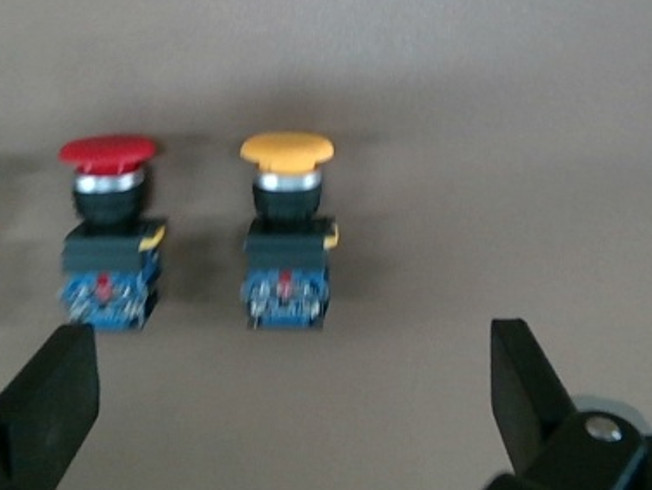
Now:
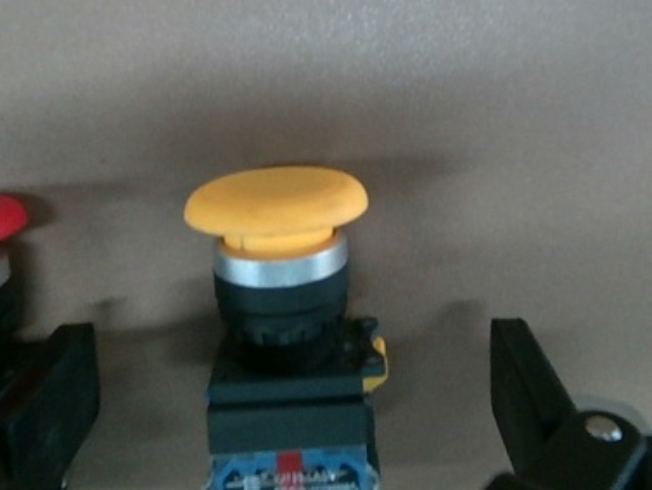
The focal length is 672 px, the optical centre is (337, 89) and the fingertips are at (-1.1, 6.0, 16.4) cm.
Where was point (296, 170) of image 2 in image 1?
[299, 133]
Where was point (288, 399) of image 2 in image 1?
[286, 246]
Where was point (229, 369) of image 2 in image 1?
[257, 229]
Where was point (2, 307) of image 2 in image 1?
[141, 194]
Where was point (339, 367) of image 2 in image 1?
[314, 233]
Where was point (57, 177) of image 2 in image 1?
[169, 129]
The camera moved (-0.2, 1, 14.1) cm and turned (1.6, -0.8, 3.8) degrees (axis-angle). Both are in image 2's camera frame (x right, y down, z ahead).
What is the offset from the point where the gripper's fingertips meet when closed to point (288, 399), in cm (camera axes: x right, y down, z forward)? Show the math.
In image 1: (286, 246)
Lens distortion: small
With the camera's turn undone = (286, 246) rotated by (-1.6, 0.8, -3.8) degrees = (306, 269)
Shift in y = 269 - 399 = -130 px
Pixels from centre = 269 - 89 = 180 px
Depth = (focal length * move down - pixels from centre * move ahead) / shift = (672 * 1 - 180 * 14.1) / (-130) = (672 - 2538) / (-130) = -1866 / (-130) = 14.4 cm
Right of the camera = (x - centre x) * depth / focal length = (288 - 337) * 14.4 / 672 = -1.1 cm
Down from the camera = (y - centre y) * depth / focal length = (399 - 89) * 14.4 / 672 = 6.6 cm
Offset = (right, down, depth) - fingertips = (-1.1, 6.6, 14.4) - (-1.1, 6.0, 16.4) = (0.0, 0.6, -2.0) cm
Is that point where the fingertips would close? yes
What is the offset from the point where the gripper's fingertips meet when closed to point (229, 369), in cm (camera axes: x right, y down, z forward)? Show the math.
In image 1: (257, 229)
Lens distortion: small
With the camera's turn undone = (257, 229) rotated by (-1.6, 0.8, -3.8) degrees = (276, 253)
Shift in y = 253 - 369 = -116 px
Pixels from centre = 253 - 89 = 164 px
Depth = (focal length * move down - pixels from centre * move ahead) / shift = (672 * 1 - 164 * 14.1) / (-116) = (672 - 2312.4) / (-116) = -1640.4 / (-116) = 14.1 cm
Right of the camera = (x - centre x) * depth / focal length = (229 - 337) * 14.1 / 672 = -2.3 cm
Down from the camera = (y - centre y) * depth / focal length = (369 - 89) * 14.1 / 672 = 5.9 cm
Offset = (right, down, depth) - fingertips = (-2.3, 5.9, 14.1) - (-1.1, 6.0, 16.4) = (-1.2, -0.1, -2.3) cm
Is that point where the fingertips would close? yes
